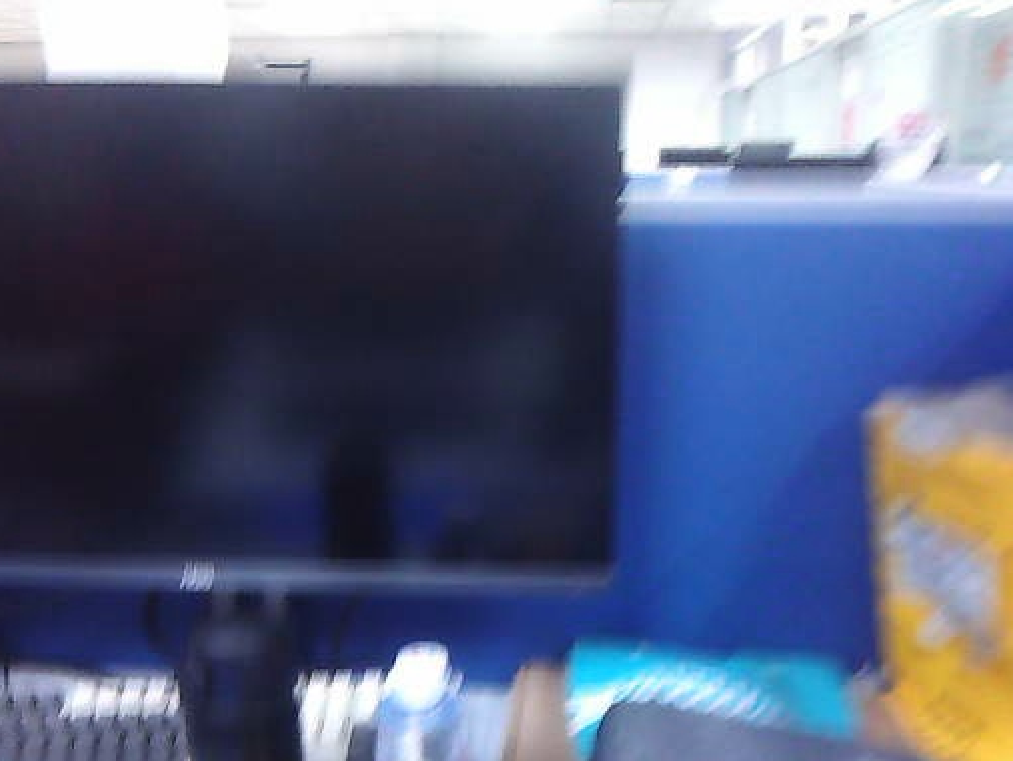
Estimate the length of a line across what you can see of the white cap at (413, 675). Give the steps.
Real size ≈ 3.8 cm
Edge pixels: (389, 675), (449, 675)
Size in pixels = 449 - 389 = 60 px
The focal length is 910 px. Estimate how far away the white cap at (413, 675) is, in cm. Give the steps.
Depth = focal length · real size / size in pixels = 910 · 3.8 / 60 = 57.6 cm
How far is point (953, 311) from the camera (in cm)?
70.6
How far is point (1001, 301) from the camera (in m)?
0.700
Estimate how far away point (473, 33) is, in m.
4.439
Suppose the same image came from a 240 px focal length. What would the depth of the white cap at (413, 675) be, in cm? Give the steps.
Depth = focal length · real size / size in pixels = 240 · 3.8 / 60 = 15.2 cm
